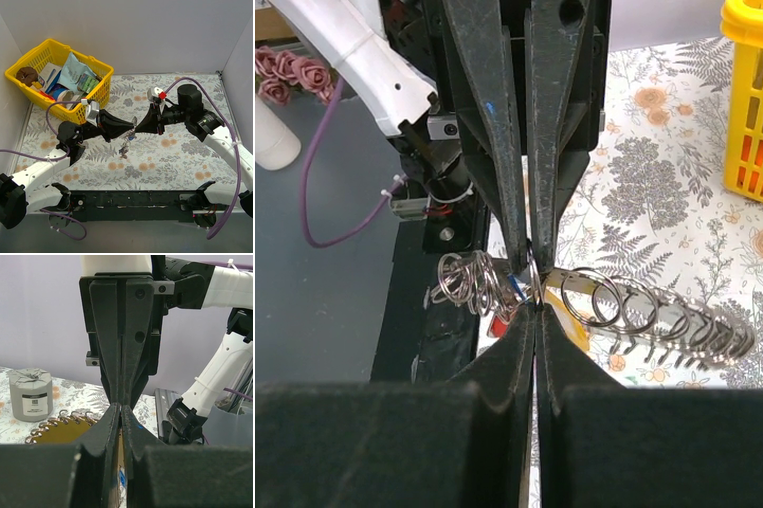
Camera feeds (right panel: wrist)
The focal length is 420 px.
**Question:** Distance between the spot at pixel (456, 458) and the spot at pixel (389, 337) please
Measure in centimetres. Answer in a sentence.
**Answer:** Between the spot at pixel (456, 458) and the spot at pixel (389, 337), the distance is 50.6 centimetres.

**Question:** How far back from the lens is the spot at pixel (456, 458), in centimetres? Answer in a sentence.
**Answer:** In this image, the depth of the spot at pixel (456, 458) is roughly 3.2 centimetres.

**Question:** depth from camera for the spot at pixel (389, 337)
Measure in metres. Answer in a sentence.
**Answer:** From where the picture was taken, the spot at pixel (389, 337) is about 0.512 metres away.

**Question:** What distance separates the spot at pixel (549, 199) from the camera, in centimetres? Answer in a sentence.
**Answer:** Seen from the camera, the spot at pixel (549, 199) lies at a depth of 12.6 centimetres.

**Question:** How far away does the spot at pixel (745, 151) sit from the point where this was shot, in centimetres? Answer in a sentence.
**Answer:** The spot at pixel (745, 151) appears at a camera distance of 41.5 centimetres.

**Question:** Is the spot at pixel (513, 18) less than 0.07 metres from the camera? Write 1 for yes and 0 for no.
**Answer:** 0

